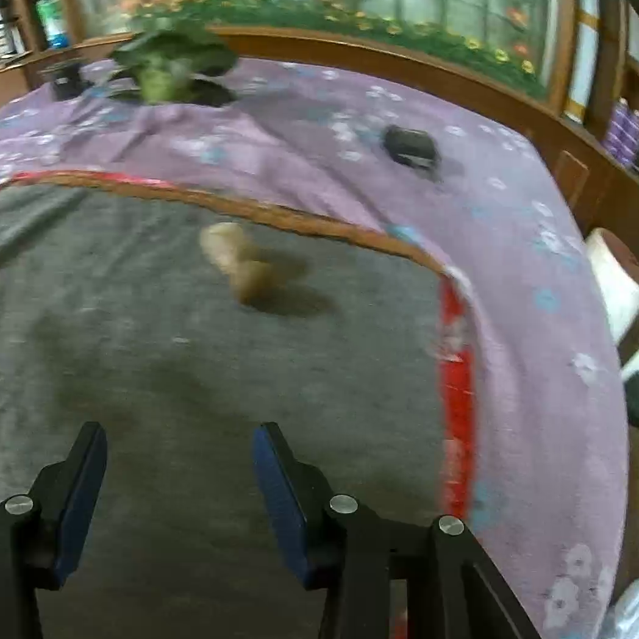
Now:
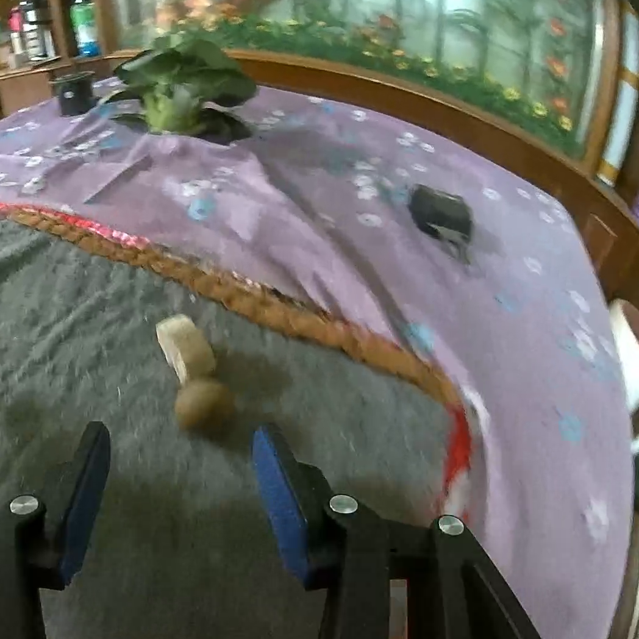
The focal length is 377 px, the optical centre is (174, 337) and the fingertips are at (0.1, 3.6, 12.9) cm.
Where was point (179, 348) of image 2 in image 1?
[228, 243]
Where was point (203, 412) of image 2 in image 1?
[257, 283]
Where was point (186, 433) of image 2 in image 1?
[245, 307]
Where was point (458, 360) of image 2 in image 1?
[440, 248]
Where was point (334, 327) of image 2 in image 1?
[338, 226]
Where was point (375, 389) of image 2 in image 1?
[379, 265]
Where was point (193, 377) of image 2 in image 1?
[244, 261]
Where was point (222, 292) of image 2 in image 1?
[246, 210]
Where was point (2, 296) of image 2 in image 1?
[55, 239]
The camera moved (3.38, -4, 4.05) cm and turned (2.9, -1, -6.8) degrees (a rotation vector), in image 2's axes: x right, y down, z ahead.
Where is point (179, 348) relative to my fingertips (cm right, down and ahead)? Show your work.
Same point in image 1: (228, 243)
Lens distortion: small
With the camera's turn undone = (228, 243) rotated by (-2.9, 1, 6.8) degrees = (244, 270)
Shift in y = 270 - 348 = -78 px
Pixels from centre = 270 - 337 = -67 px
Depth = (focal length · move down - pixels from centre · move ahead) / shift = (377 · (-4) - (-67) · 4.05) / (-78) = (-1508 - (-271.35)) / (-78) = -1236.65 / (-78) = 15.9 cm
Right of the camera = (x - centre x) · depth / focal length = (179 - 174) · 15.9 / 377 = 0.2 cm
Down from the camera = (y - centre y) · depth / focal length = (348 - 337) · 15.9 / 377 = 0.5 cm
From the fingertips = (right, down, depth) - fingertips = (0.2, 0.5, 15.9) - (0.1, 3.6, 12.9) = (0.1, -3.1, 3.0) cm
Is that point where the fingertips would close? no
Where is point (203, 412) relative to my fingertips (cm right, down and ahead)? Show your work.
Same point in image 1: (257, 283)
Lens distortion: small
With the camera's turn undone = (257, 283) rotated by (-2.9, 1, 6.8) degrees = (268, 313)
Shift in y = 313 - 412 = -99 px
Pixels from centre = 313 - 337 = -24 px
Depth = (focal length · move down - pixels from centre · move ahead) / shift = (377 · (-4) - (-24) · 4.05) / (-99) = (-1508 - (-97.2)) / (-99) = -1410.8 / (-99) = 14.3 cm
Right of the camera = (x - centre x) · depth / focal length = (203 - 174) · 14.3 / 377 = 1.1 cm
Down from the camera = (y - centre y) · depth / focal length = (412 - 337) · 14.3 / 377 = 2.8 cm
From the fingertips = (right, down, depth) - fingertips = (1.1, 2.8, 14.3) - (0.1, 3.6, 12.9) = (1.0, -0.8, 1.4) cm
Is that point where the fingertips would close? maybe
